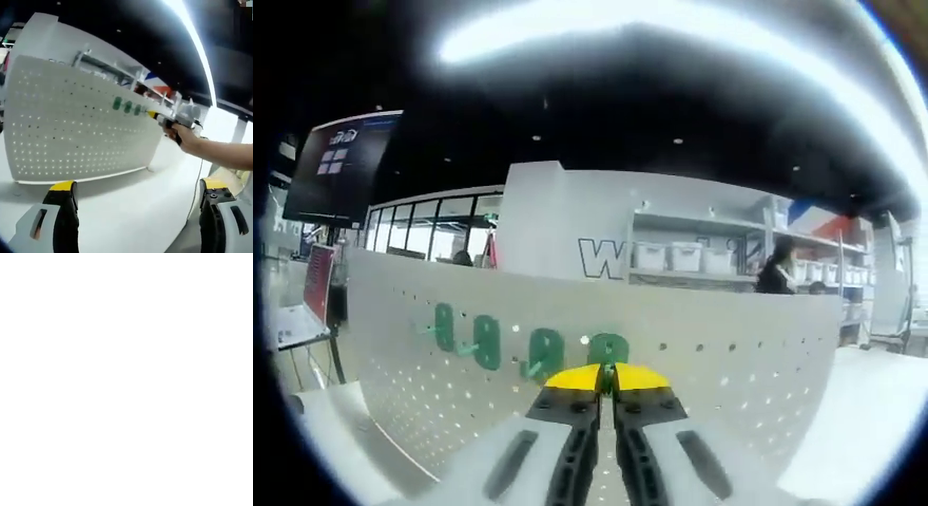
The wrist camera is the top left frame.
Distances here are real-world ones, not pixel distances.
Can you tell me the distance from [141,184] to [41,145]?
44.1 centimetres

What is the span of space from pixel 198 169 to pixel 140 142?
0.726 metres

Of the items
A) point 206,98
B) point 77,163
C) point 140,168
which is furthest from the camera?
point 206,98

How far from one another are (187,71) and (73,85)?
3.780 m

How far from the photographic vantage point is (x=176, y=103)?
4593 millimetres

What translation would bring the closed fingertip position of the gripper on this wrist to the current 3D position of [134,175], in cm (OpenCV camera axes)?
(2.9, 19.7, 41.5)

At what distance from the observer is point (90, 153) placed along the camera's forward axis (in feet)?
1.194

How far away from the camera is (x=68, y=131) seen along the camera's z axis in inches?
11.37

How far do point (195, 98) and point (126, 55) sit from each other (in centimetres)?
390.5

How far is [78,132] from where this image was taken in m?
0.312

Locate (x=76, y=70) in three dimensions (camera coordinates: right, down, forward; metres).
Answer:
(-0.131, -0.143, 0.243)

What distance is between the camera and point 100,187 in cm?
37.8

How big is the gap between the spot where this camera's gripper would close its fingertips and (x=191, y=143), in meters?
0.236

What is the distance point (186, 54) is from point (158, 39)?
0.831 meters

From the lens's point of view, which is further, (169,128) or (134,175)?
(134,175)

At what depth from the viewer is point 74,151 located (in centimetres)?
32.1

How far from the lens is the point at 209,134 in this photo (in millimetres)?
4144

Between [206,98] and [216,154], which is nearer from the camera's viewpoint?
[216,154]

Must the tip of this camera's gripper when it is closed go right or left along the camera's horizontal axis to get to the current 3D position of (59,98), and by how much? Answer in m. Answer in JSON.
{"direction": "left", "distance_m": 0.182}

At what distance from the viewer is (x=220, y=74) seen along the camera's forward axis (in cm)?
206.0

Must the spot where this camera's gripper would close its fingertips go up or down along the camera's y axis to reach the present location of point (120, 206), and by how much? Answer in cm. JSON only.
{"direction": "down", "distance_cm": 21.8}

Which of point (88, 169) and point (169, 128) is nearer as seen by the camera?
point (169, 128)

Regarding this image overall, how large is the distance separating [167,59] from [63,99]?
3.440 m

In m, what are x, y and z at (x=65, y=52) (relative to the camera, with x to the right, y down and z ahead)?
(-1.431, -1.658, 1.864)

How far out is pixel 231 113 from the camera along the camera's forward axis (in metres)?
3.493

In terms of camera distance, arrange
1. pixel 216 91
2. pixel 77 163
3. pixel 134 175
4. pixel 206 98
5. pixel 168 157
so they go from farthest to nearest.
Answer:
pixel 206 98 > pixel 216 91 > pixel 168 157 > pixel 134 175 > pixel 77 163

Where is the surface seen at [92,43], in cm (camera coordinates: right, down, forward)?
(-90.5, -207.1, 213.4)
